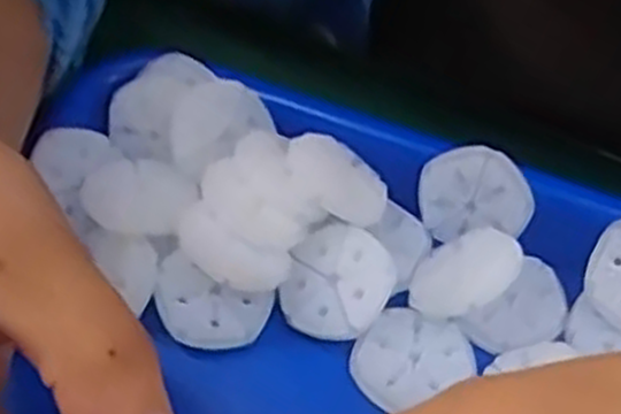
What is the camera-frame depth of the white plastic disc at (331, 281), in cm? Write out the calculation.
Edges: (356, 226), (315, 339)
Actual span across the line of sight ≈ 3.9 cm
Span in pixels = √((356 - 315)² + (339 - 226)²) = 120 px
Focal length ≈ 920 px
Distance from the camera = focal length · actual span / span in pixels = 920 · 3.9 / 120 = 29.9 cm
